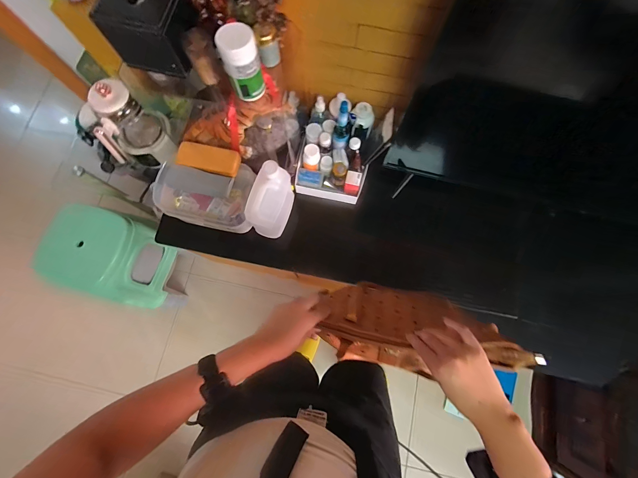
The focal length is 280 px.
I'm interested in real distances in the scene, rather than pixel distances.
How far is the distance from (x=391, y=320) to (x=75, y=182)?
1215 millimetres

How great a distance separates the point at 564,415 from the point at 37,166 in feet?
8.312

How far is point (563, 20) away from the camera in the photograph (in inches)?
54.56

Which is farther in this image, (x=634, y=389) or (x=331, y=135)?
(x=634, y=389)

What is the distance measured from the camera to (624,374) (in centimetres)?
95.6

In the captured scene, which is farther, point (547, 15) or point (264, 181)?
point (547, 15)

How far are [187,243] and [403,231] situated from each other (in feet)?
2.855

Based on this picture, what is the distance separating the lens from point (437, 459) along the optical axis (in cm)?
112.0

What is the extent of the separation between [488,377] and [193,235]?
889 millimetres

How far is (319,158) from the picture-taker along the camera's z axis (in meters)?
0.858

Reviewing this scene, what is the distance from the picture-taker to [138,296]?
3.330 feet

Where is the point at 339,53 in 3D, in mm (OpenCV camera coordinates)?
(51, -461, 694)

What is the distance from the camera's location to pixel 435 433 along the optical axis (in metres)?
1.158

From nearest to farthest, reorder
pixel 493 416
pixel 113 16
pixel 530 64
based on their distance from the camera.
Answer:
pixel 493 416
pixel 113 16
pixel 530 64

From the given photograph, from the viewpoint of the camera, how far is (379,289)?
634mm

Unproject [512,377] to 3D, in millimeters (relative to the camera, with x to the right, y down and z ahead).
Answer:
(841, 601, 1212)

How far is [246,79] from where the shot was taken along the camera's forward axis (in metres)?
0.513

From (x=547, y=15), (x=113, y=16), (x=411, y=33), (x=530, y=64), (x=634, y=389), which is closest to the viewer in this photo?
(x=113, y=16)

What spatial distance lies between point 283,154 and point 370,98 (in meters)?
0.306

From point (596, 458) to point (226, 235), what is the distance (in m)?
1.501

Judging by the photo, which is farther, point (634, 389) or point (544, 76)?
point (544, 76)

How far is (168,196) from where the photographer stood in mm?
801

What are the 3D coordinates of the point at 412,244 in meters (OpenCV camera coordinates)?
(0.414, 0.026, 1.239)
